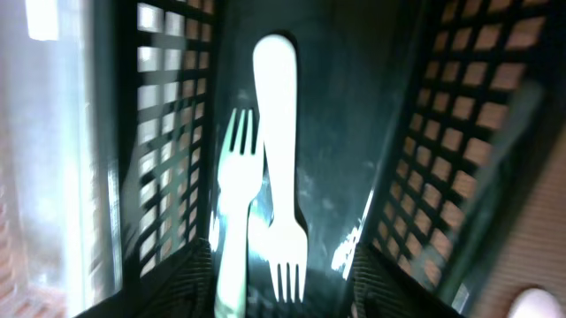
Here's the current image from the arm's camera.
Find the distance between the spot at pixel column 374, row 181 and the camera.
Answer:
That's 17.1 cm.
What's the length of the vector from the spot at pixel column 378, row 15 to the spot at pixel column 73, row 273?
Answer:
Somewhere around 26.7 cm.
What is the distance between the camera and the spot at pixel column 334, row 173?
Answer:
Close to 17.1 cm.
How far does the camera sit from the spot at pixel column 189, row 132?
Answer:
About 13.7 cm.
quick q: the spot at pixel column 89, row 228 farther from cam than the spot at pixel column 378, row 15?
Answer:
yes
Give the depth of the spot at pixel column 73, row 273 relative to the camera.
Answer:
Roughly 21.3 cm from the viewpoint.
How far into the scene is the spot at pixel column 458, row 135, counting from the camera?
Answer:
Looks like 10.7 cm.
How far is the spot at pixel column 374, row 181 located from the spot at pixel column 334, row 173?
Answer:
It's about 2.4 cm.
